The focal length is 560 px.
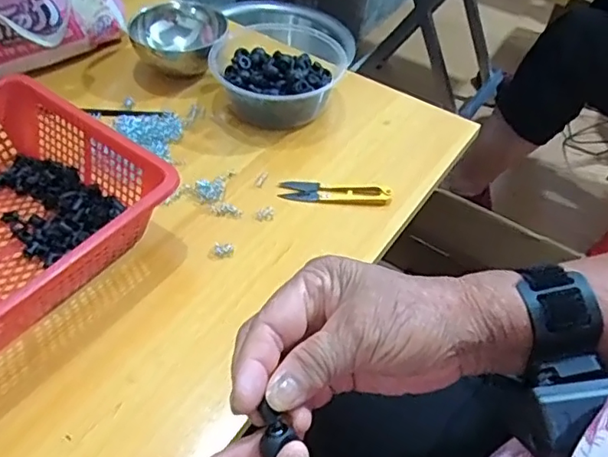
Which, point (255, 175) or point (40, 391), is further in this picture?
point (255, 175)

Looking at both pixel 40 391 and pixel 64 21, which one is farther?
pixel 64 21

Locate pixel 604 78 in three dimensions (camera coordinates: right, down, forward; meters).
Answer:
(0.469, -0.234, 0.866)

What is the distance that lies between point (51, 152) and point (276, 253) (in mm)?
236

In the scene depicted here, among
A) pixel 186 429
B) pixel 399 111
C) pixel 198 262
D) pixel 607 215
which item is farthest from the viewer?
pixel 607 215

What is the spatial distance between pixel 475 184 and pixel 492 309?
0.91m

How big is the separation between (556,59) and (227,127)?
0.57 meters

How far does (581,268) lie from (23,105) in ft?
1.58

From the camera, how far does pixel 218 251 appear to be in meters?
0.48

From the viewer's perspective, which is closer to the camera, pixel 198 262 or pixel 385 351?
pixel 385 351

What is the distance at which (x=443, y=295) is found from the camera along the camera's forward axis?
0.28 m

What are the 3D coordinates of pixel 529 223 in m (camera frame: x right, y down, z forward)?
(0.482, -0.011, 1.186)

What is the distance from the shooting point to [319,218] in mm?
517

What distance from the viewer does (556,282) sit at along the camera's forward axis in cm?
28.5

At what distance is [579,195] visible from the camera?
1255mm

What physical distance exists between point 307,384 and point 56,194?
34.8cm

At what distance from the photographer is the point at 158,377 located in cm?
40.6

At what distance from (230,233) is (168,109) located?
0.626ft

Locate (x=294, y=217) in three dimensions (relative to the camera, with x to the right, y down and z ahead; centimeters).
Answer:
(-0.9, -1.0, 51.5)

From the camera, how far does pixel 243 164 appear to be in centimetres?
55.2

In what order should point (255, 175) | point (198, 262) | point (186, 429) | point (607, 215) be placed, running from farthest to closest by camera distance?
point (607, 215), point (255, 175), point (198, 262), point (186, 429)

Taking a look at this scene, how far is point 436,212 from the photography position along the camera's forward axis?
90.3cm

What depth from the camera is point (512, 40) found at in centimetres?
162.2
